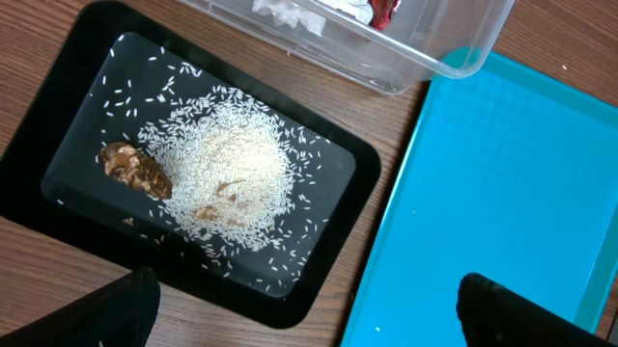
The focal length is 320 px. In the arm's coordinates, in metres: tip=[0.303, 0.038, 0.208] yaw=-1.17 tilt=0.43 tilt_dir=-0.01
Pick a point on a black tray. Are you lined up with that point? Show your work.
Black tray: at (52, 174)
Where the gripper would land: (269, 195)
Offset right in the image ≈ -0.188 m
Offset up in the image ≈ 0.019 m
Image right, in the arm's axes = (cos(yaw), sin(yaw)) = (cos(-1.17), sin(-1.17)) = (0.390, -0.921)
Image up, in the arm's axes = (-sin(yaw), cos(yaw)) = (0.921, 0.390)
Move = offset right × image right + offset up × image up = -0.188 × (0.390, -0.921) + 0.019 × (0.921, 0.390) = (-0.056, 0.181) m
New position = tip + move = (0.303, 0.038) + (-0.056, 0.181) = (0.247, 0.219) m
Length of the move = √((-0.056)² + 0.181²) = 0.189 m
Lined up (within 0.02 m)? 0.189 ≥ 0.02, so no
